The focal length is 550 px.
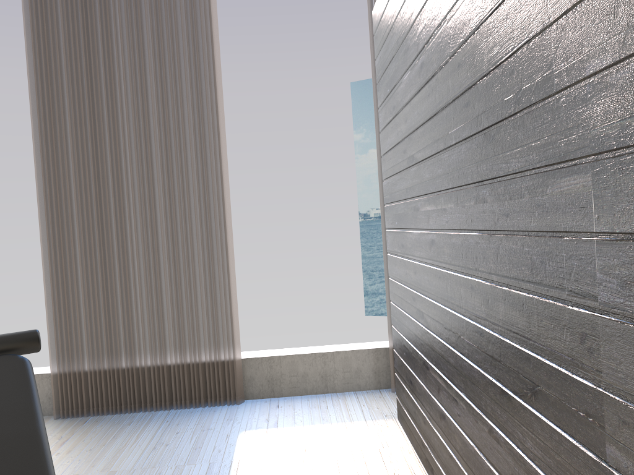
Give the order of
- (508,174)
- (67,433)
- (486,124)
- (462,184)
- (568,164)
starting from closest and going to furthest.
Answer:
(568,164) → (508,174) → (486,124) → (462,184) → (67,433)

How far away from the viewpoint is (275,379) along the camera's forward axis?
11.2 ft

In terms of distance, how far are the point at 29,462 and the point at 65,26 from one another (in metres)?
2.63

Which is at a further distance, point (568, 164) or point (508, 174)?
point (508, 174)

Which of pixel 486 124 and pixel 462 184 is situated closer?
pixel 486 124

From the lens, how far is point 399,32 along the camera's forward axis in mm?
2233

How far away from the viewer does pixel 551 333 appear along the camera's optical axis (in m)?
1.07

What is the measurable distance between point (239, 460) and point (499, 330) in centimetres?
163

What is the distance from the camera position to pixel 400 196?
2444 mm

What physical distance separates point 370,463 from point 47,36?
295cm

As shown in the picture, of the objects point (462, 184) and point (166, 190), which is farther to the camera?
point (166, 190)

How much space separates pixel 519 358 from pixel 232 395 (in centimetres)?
239

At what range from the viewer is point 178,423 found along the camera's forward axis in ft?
10.0

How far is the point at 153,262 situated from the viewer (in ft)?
10.7

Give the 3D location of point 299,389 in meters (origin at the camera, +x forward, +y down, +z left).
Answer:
(3.41, 0.95, 0.11)

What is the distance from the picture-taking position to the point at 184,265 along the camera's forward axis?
3287mm

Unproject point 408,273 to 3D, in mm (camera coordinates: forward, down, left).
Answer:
(2382, 157, -396)

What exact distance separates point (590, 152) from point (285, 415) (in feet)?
8.33

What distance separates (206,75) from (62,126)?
2.98 ft

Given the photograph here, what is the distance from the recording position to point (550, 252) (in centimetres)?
105

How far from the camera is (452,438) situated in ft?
6.06

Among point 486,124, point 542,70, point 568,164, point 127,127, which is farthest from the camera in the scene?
point 127,127

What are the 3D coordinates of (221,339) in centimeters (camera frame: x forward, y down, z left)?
(333, 62, 58)
